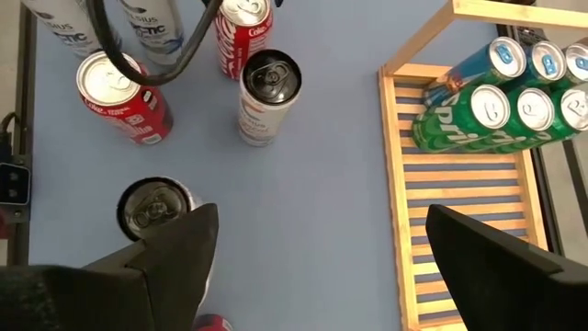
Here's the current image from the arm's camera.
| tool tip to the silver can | 171 mm |
